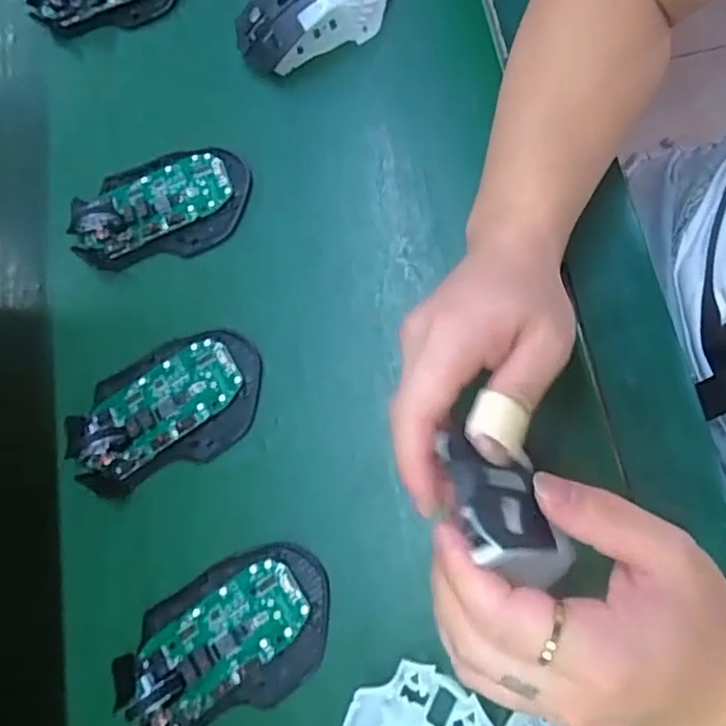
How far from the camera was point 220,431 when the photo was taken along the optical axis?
0.398 m

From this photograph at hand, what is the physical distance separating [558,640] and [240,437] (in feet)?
0.724

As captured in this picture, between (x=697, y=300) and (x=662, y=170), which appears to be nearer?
(x=697, y=300)

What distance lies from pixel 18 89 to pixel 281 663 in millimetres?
530

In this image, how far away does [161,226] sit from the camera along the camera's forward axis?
0.418 m

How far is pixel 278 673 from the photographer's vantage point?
1.209 feet

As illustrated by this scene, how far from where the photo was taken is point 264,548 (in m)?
0.383

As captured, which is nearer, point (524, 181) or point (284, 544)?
point (524, 181)

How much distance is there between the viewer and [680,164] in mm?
465

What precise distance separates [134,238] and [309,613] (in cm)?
25.1

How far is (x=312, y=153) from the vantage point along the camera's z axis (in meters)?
0.428

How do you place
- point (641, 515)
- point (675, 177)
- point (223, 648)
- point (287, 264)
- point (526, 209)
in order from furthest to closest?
point (675, 177) → point (287, 264) → point (223, 648) → point (526, 209) → point (641, 515)

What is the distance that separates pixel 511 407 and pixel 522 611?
7.9cm

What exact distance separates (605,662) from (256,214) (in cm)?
32.0

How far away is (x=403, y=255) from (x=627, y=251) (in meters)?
0.138

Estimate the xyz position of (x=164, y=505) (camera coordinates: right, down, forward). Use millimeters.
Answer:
(-111, 78, 398)

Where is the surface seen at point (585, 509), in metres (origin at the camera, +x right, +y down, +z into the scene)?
(0.093, 0.058, 0.260)

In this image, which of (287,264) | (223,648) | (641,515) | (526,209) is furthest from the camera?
(287,264)

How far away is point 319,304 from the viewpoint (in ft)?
1.318

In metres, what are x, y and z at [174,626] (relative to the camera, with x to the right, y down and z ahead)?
(-0.098, 0.138, 0.379)

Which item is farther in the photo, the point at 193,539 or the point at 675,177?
the point at 675,177

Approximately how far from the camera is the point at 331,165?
422 millimetres

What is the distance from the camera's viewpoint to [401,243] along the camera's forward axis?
1.308ft
